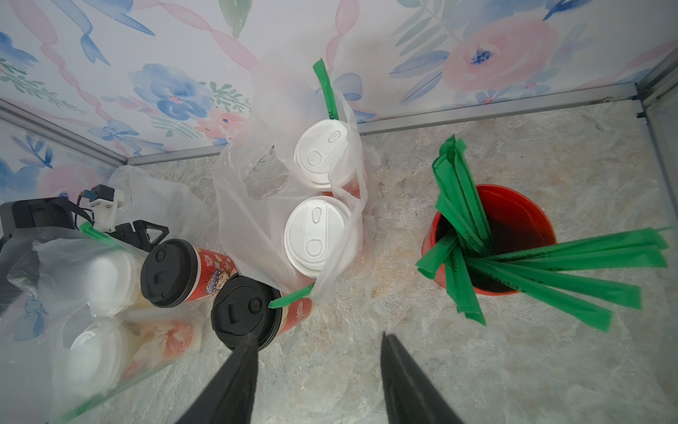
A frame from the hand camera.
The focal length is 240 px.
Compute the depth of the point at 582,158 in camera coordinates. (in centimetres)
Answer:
35.3 centimetres.
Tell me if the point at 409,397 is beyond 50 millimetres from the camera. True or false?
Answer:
True
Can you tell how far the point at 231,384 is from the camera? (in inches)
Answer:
Somewhere near 2.7 inches.
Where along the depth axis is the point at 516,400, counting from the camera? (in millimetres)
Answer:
The camera is 312 millimetres from the point at 516,400.
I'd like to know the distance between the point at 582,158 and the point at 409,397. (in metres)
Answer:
Straight line: 0.478 metres.
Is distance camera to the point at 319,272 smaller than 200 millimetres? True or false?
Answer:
False
